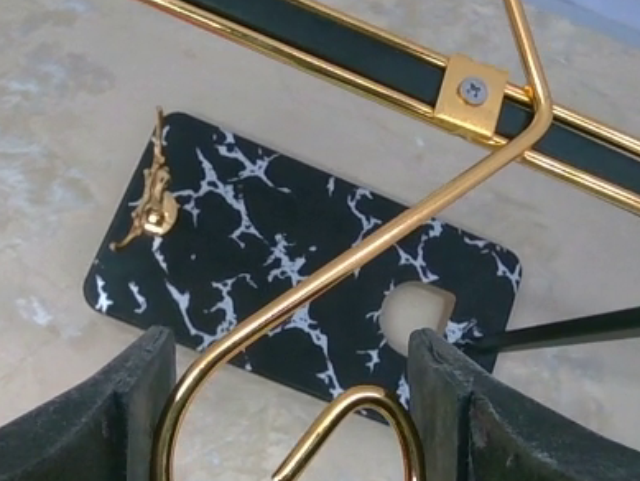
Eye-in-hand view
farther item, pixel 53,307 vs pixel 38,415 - Pixel 53,307
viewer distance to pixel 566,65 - 510 mm
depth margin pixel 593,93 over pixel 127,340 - 105 mm
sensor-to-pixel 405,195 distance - 460 mm
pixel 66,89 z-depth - 431 mm
